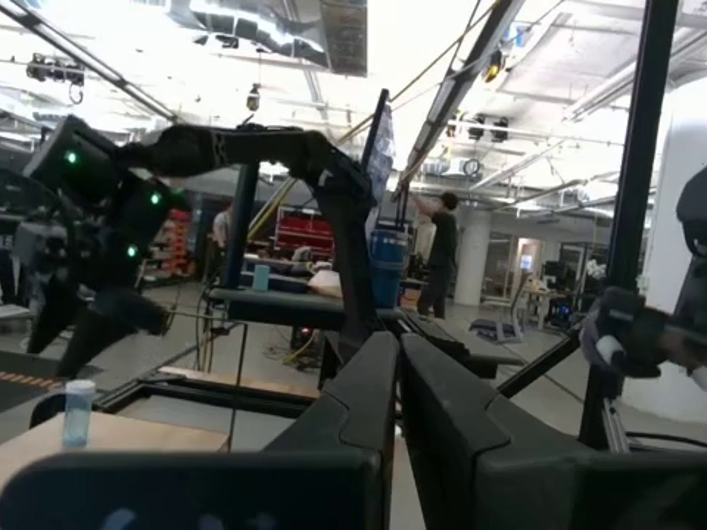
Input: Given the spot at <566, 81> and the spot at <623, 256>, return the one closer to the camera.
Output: The spot at <623, 256>.
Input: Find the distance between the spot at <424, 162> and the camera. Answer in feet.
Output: 15.4 ft.
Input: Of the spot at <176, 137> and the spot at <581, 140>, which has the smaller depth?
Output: The spot at <176, 137>.
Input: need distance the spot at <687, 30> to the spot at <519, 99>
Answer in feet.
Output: 5.3 ft.
